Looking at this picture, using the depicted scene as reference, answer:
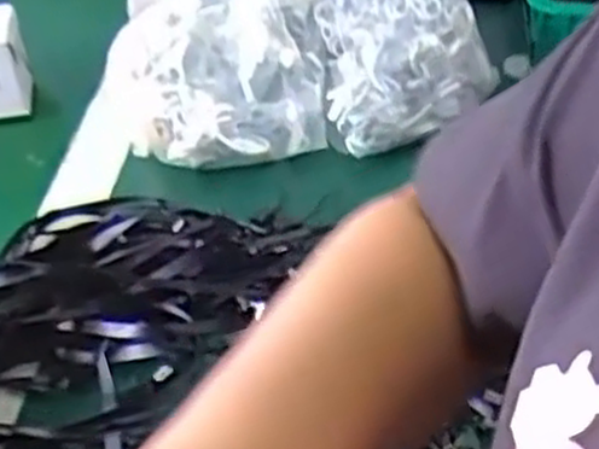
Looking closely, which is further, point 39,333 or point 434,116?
point 434,116

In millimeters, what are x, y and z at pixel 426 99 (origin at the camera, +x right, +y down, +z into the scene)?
(94, -91, 696)

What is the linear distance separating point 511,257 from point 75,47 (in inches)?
36.96

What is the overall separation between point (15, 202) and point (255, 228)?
8.71 inches

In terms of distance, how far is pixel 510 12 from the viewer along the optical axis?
0.825m

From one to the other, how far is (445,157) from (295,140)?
12.00 inches

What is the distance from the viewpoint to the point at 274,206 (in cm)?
63.8

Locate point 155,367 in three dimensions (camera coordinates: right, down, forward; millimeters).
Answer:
(-78, 79, 527)

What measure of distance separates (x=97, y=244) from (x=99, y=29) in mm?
636

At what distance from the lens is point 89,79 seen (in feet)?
4.019

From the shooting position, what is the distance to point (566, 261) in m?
0.278

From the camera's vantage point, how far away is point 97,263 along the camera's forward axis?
22.90 inches

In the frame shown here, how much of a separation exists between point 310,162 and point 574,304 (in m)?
0.420

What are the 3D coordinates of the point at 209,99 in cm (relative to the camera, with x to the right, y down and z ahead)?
(-6.0, -8.4, 67.6)

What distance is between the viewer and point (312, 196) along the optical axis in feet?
2.148

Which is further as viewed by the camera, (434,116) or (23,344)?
(434,116)

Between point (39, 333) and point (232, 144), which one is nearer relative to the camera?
point (39, 333)

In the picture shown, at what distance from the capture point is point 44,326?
1.808 ft

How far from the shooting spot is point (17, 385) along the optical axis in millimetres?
538

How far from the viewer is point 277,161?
67.8 centimetres

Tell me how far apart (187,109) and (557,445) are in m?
0.468
